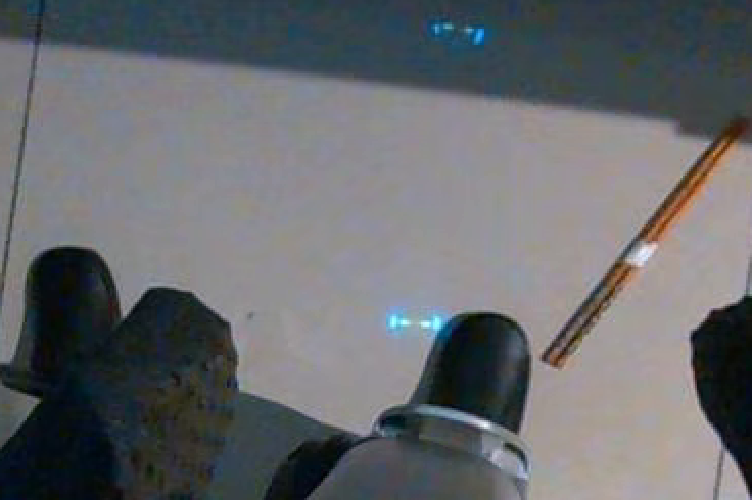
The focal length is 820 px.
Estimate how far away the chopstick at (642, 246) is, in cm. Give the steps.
Actual size: about 22.6 cm
Edge pixels: (549, 363), (745, 119)
Size in the image = sqrt((745 - 549)^2 + (363 - 119)^2) = 313 px
Depth = focal length * actual size / size in the image = 820 * 22.6 / 313 = 59.2 cm
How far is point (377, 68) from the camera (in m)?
0.624
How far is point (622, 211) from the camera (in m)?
0.598
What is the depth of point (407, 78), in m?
0.621
